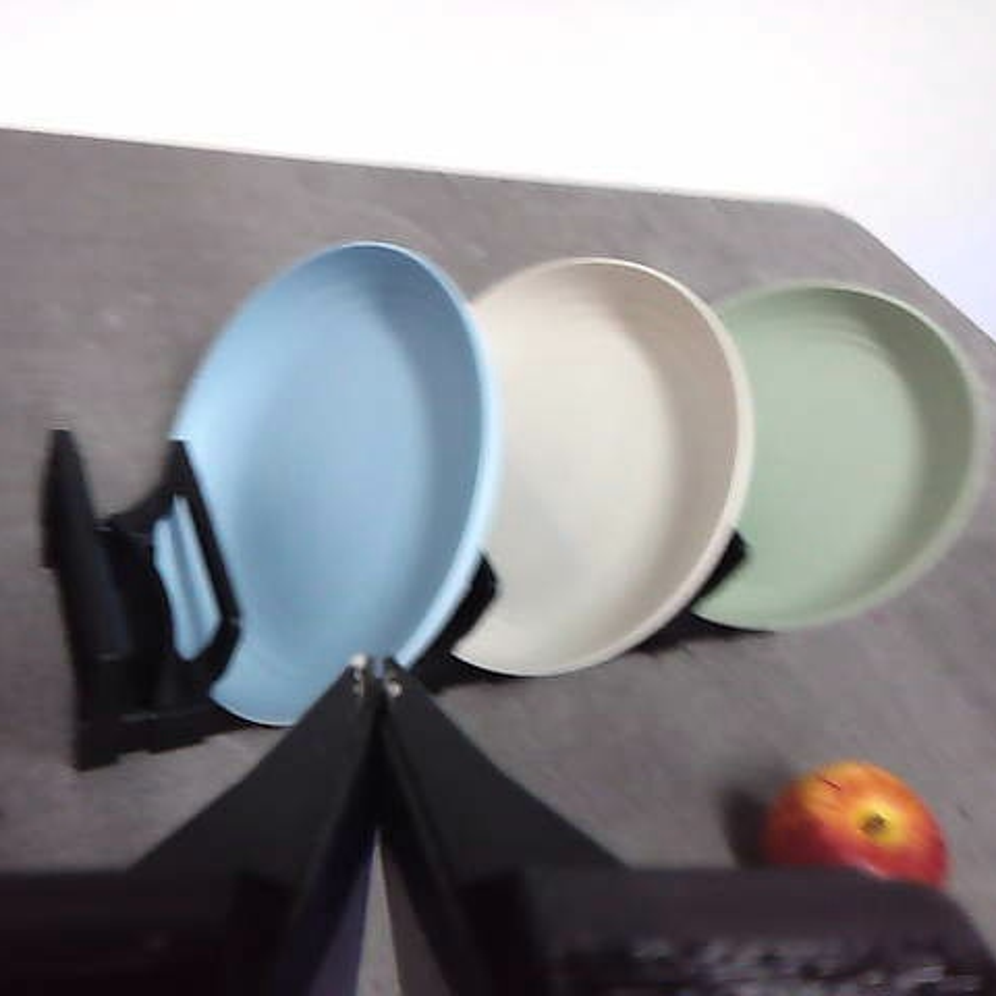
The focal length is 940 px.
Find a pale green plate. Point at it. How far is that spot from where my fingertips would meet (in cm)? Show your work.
Where the fingertips would meet: pixel (374, 689), depth ≈ 13.3 cm
Pale green plate: pixel (847, 445), depth ≈ 50.7 cm
Forward = object depth − fingertip depth = 50.7 − 13.3 = 37.4 cm
Right of the fingertips ≈ 25.3 cm
Down from the fingertips ≈ -5.6 cm
Straight-line distance = √(forward² + right² + down²) = √(37.4² + 25.3² + (-5.6)²) = 45.5 cm
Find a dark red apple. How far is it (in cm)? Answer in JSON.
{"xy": [858, 824], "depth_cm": 40.2}
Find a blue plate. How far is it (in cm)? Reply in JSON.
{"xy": [343, 474], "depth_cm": 40.4}
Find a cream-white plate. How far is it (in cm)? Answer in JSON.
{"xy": [609, 459], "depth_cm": 44.8}
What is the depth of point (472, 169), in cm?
88.0
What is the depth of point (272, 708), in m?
0.379
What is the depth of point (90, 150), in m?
0.709
